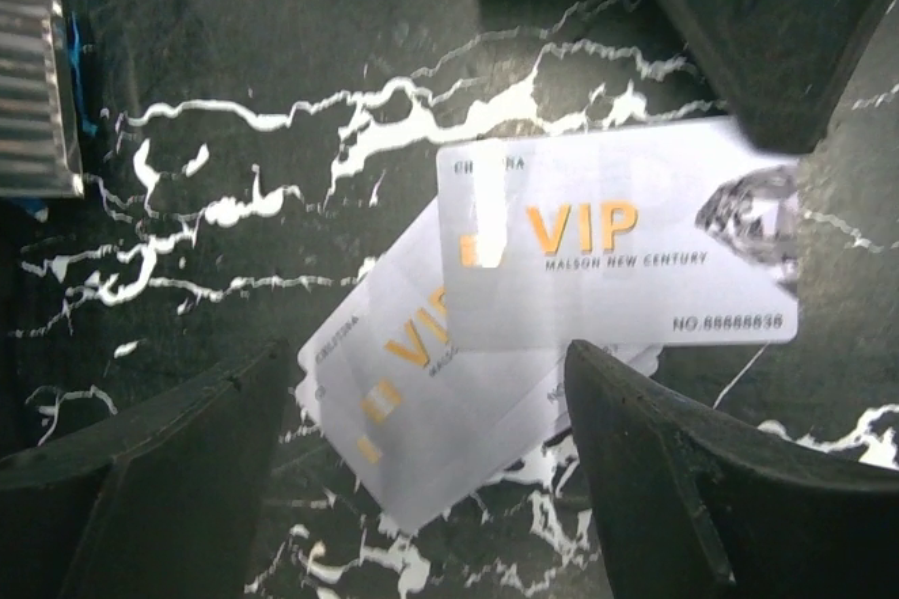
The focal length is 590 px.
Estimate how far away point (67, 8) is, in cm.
19.3
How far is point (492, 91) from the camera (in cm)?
16.4
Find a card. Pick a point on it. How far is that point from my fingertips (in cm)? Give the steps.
Where the fingertips would meet: at (423, 354), depth ≈ 14.9 cm
Card: at (618, 231), depth ≈ 14.7 cm
Forward = object depth - fingertip depth = 14.7 - 14.9 = -0.2 cm
Right of the fingertips ≈ 4.9 cm
Down from the fingertips ≈ -3.1 cm
Straight-line distance = sqrt(forward^2 + right^2 + down^2) = sqrt((-0.2)^2 + 4.9^2 + (-3.1)^2) = 5.8 cm
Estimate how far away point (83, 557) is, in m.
0.06
